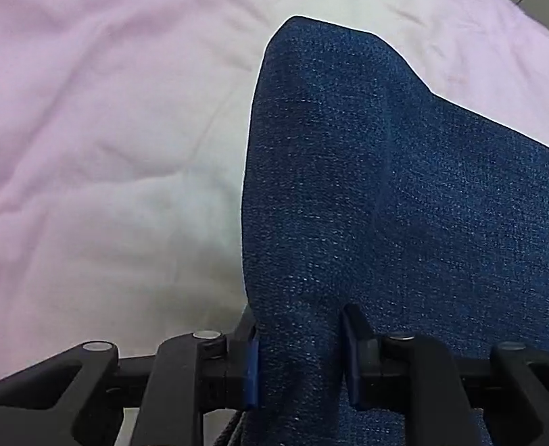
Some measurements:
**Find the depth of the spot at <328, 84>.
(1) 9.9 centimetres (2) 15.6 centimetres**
2

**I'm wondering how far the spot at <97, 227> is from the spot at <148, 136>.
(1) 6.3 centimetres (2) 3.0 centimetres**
1

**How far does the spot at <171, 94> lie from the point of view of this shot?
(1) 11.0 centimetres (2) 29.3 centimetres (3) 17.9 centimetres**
2

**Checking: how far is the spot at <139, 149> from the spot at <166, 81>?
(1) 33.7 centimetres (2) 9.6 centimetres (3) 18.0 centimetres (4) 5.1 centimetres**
4

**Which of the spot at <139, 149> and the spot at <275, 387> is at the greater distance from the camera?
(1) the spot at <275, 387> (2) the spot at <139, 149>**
2

